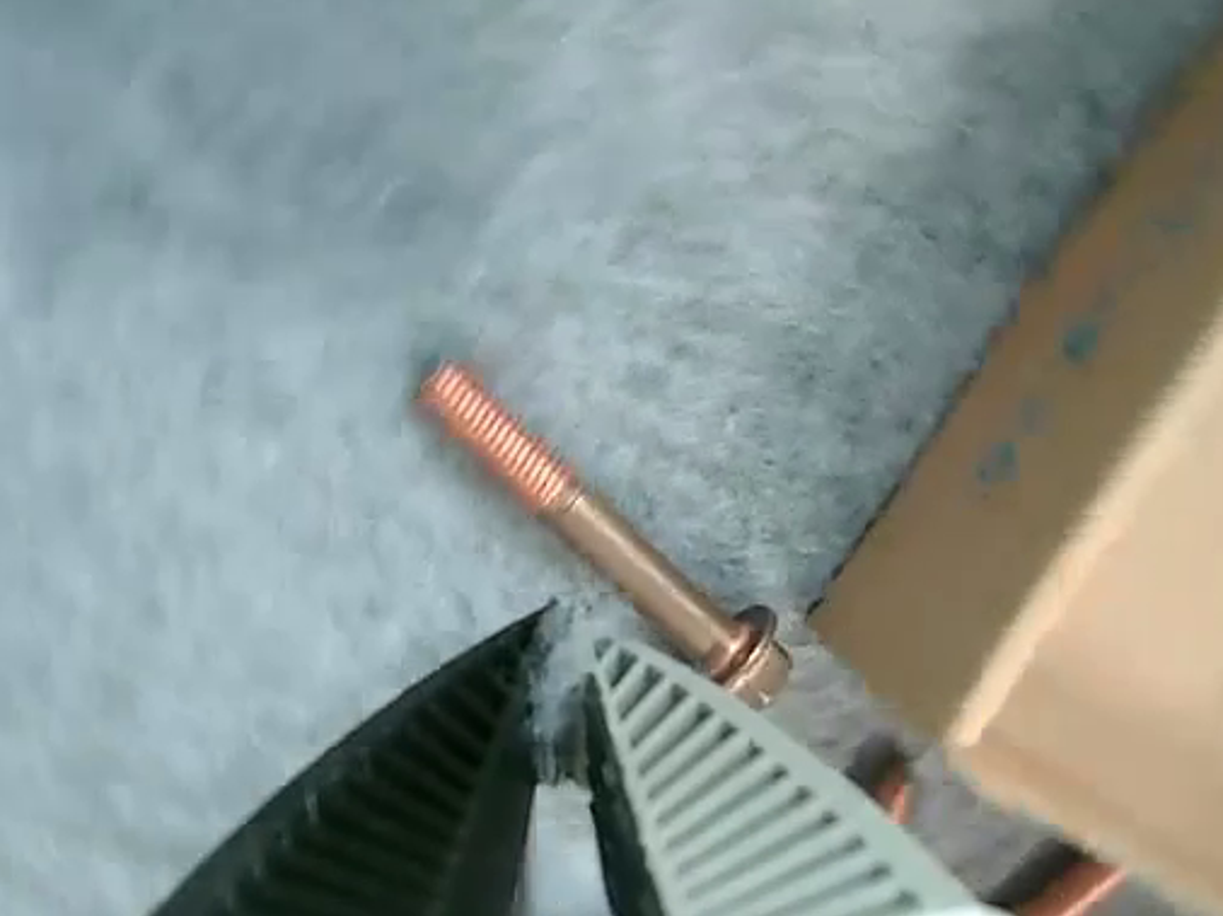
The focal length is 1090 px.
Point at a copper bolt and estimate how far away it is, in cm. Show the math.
Location: (586, 528)
Endpoints: (420, 390), (783, 679)
Size in the image = √((783 − 420)² + (679 − 390)²) = 464 px
Actual size ≈ 7.6 cm
Depth = focal length × actual size / size in the image = 1090 × 7.6 / 464 = 17.9 cm
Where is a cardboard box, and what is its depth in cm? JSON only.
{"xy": [1166, 455], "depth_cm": 13.7}
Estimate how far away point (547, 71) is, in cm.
16.9
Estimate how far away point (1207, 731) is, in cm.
20.3
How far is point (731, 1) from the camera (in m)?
0.172
